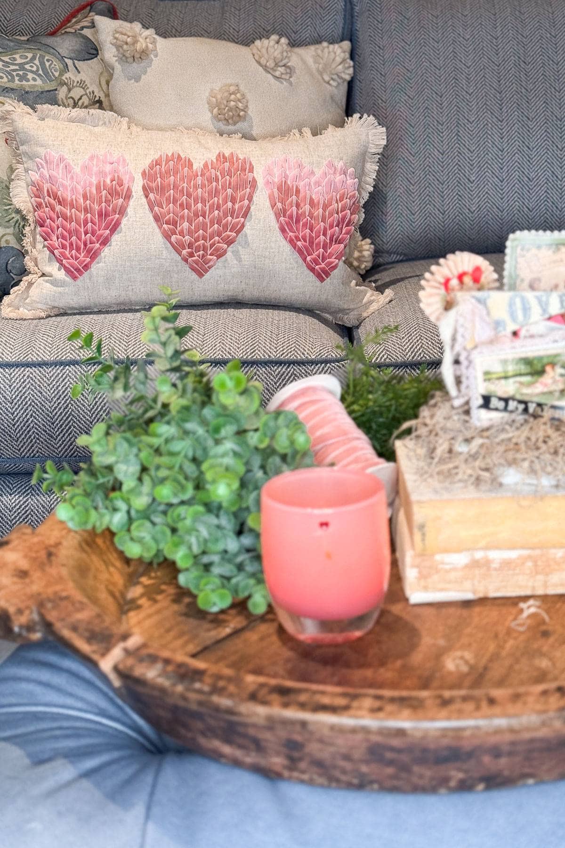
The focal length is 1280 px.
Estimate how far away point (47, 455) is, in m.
1.33
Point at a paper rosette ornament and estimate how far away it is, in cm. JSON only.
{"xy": [454, 281], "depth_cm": 91.6}
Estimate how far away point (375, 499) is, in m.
0.82
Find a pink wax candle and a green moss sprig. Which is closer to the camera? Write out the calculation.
Pink wax candle: pixel (325, 551), depth: about 81.1 cm
Green moss sprig: pixel (382, 393), depth: about 98.9 cm
Compare the depths: 81.1 < 98.9
Answer: pink wax candle
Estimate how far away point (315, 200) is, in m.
1.39
